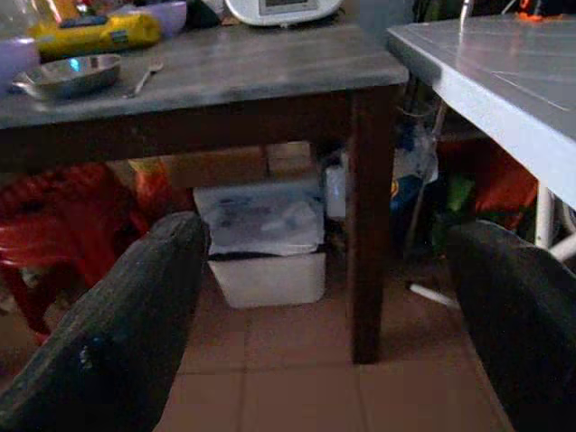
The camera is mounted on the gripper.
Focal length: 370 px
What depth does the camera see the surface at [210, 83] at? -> It's roughly 510 mm from the lens.
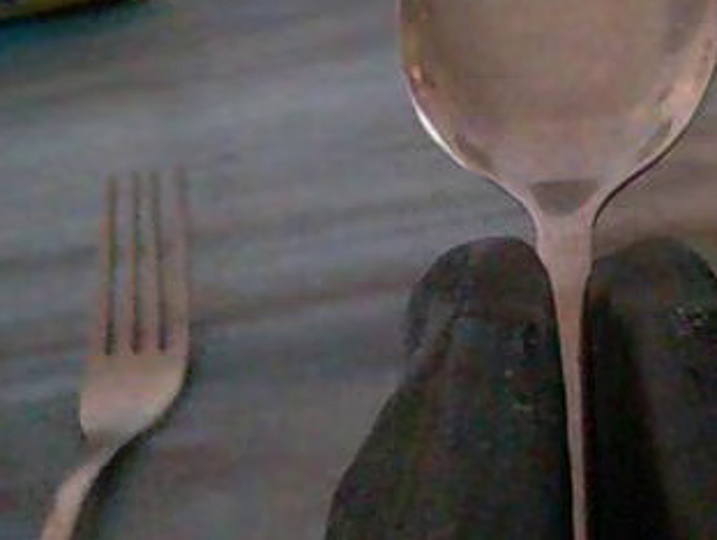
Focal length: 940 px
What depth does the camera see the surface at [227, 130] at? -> It's roughly 295 mm from the lens.
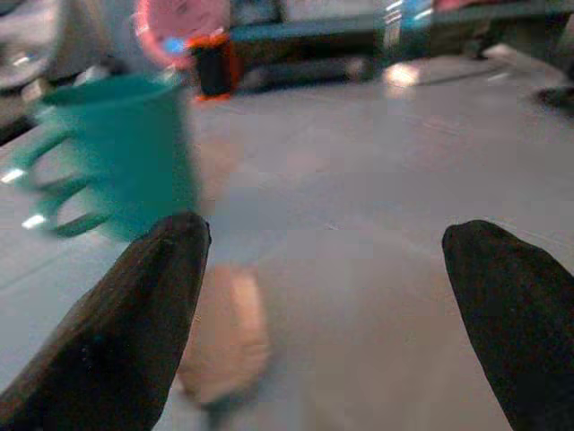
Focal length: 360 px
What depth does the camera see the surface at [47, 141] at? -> It's roughly 193 mm from the lens.
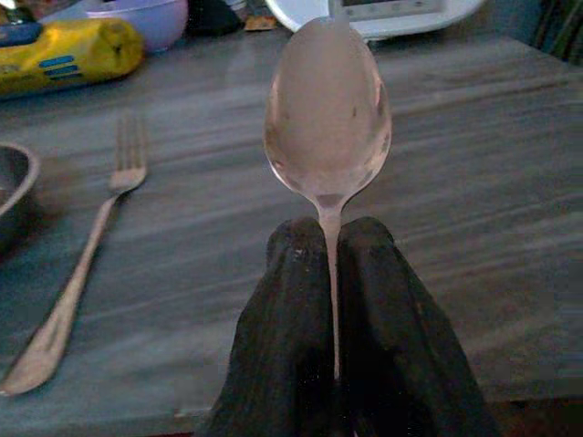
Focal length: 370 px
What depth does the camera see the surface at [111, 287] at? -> It's roughly 173 mm from the lens.
